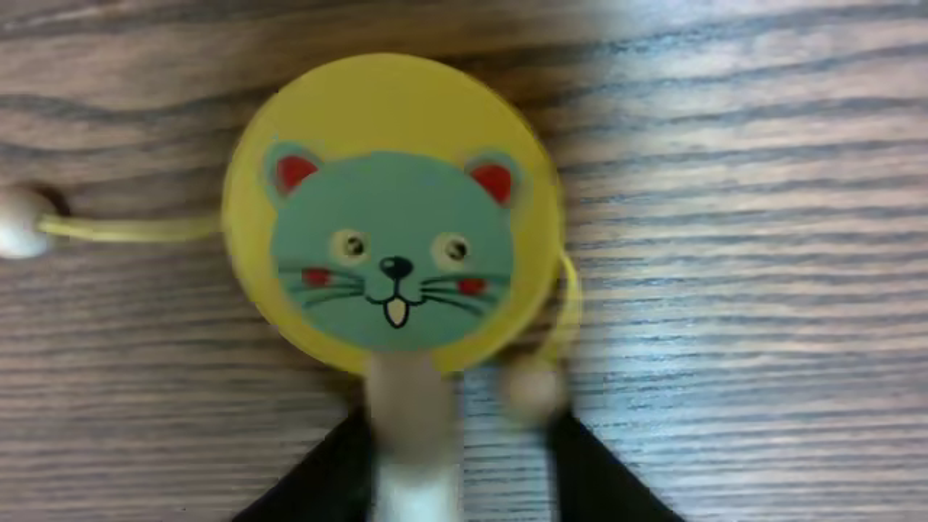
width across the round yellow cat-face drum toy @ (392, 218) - 5.2cm
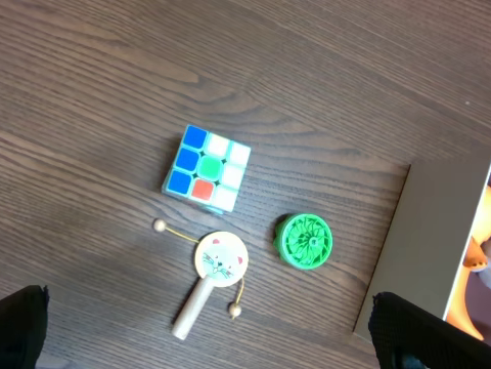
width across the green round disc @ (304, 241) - 5.6cm
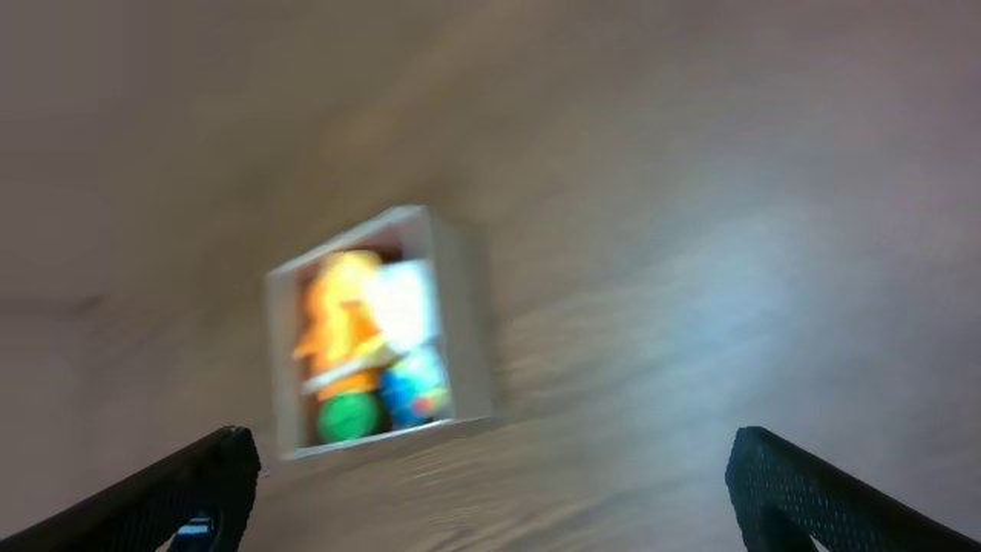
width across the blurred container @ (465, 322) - 22.2cm
